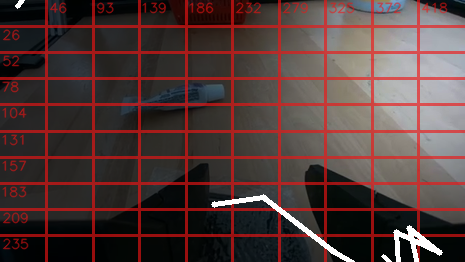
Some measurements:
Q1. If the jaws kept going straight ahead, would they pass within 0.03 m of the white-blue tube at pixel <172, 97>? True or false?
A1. False.

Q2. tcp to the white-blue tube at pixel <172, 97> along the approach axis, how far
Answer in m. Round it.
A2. 0.13 m.

